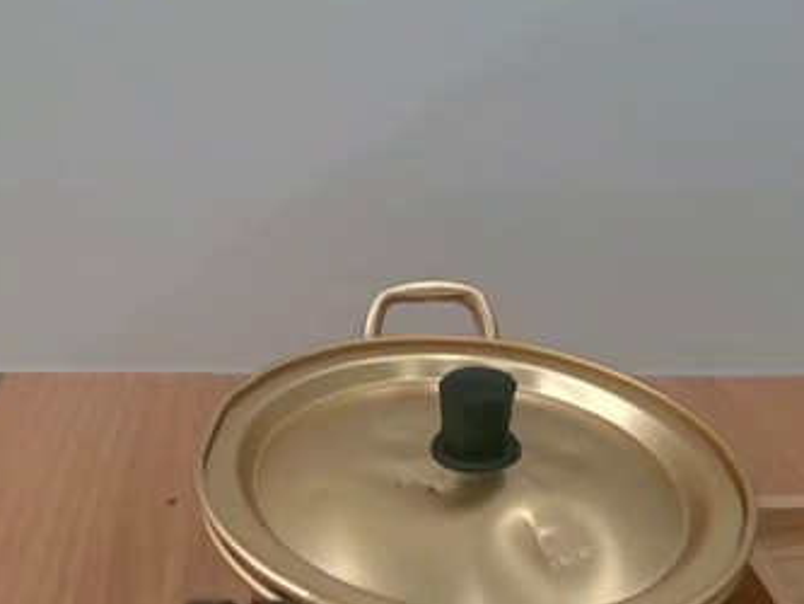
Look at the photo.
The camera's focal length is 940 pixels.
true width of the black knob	2.1 centimetres
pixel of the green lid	no green lid in this image
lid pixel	(353, 484)
